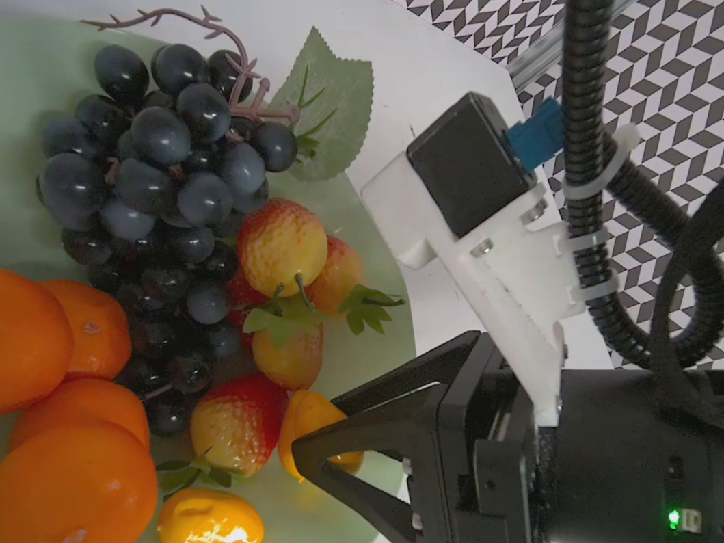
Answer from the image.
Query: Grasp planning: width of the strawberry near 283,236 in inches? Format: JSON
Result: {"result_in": 1.5}
